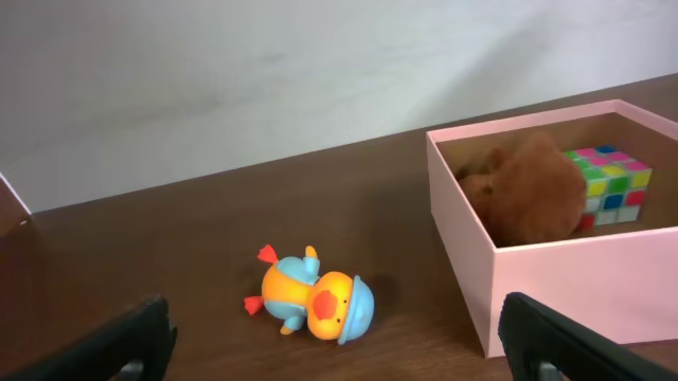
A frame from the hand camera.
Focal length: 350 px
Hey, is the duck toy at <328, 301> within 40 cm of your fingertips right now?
yes

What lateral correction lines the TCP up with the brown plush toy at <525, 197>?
right: 15.5 cm

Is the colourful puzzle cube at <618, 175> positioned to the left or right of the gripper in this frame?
right

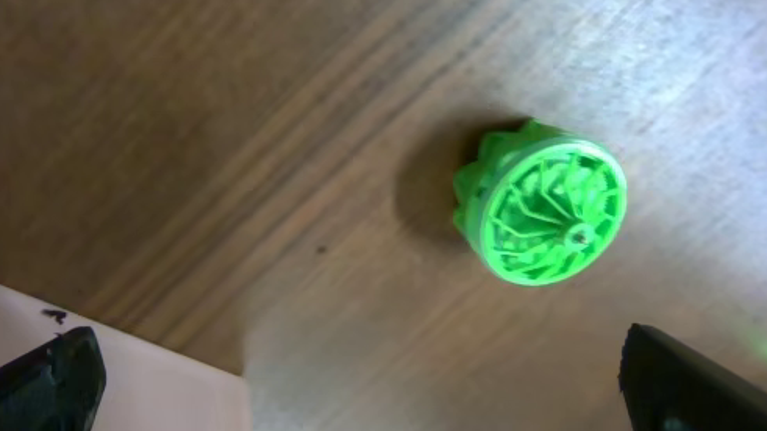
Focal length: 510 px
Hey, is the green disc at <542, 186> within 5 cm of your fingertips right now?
no

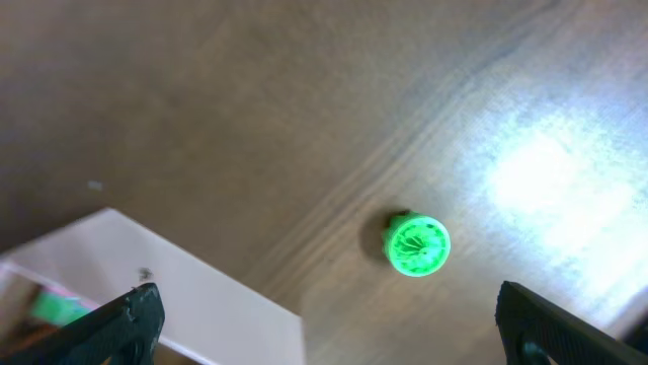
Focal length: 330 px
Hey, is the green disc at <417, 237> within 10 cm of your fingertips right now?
no

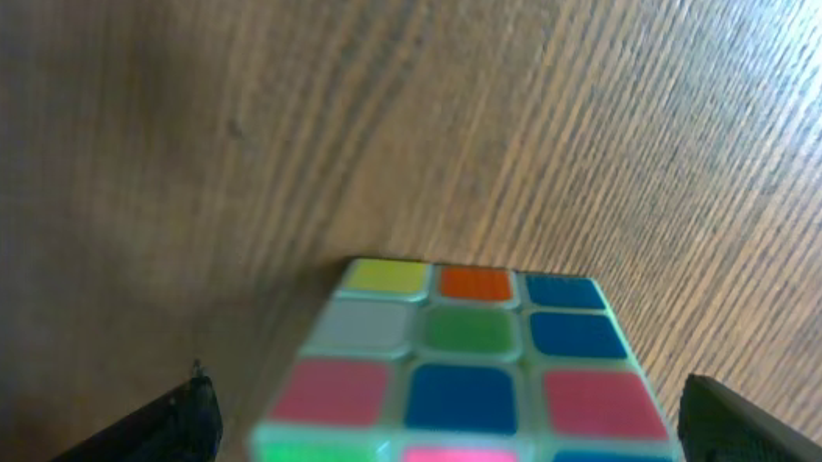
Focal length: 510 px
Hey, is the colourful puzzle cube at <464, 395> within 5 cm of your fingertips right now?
yes

